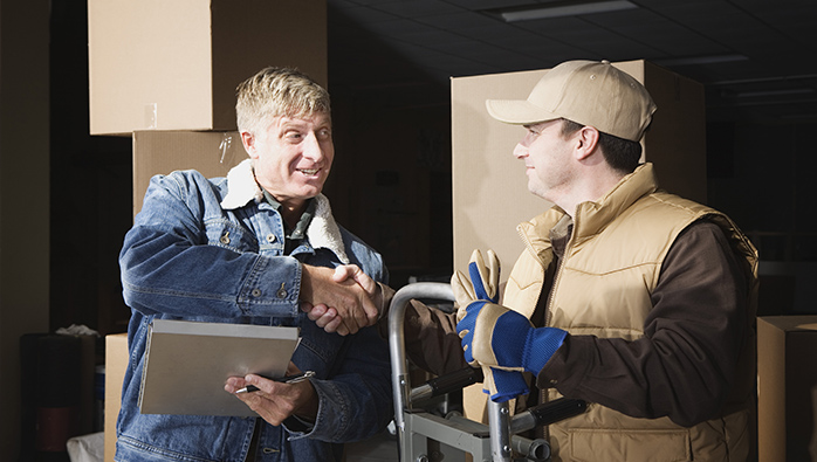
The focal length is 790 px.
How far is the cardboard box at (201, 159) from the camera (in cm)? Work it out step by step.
Endpoints: (132, 155), (248, 156)
Real size ≈ 29.8 cm
Size in pixels = √((248 − 132)² + (156 − 155)²) = 116 px
Distance from the camera = focal length × real size ÷ size in pixels = 790 × 29.8 ÷ 116 = 202.9 cm
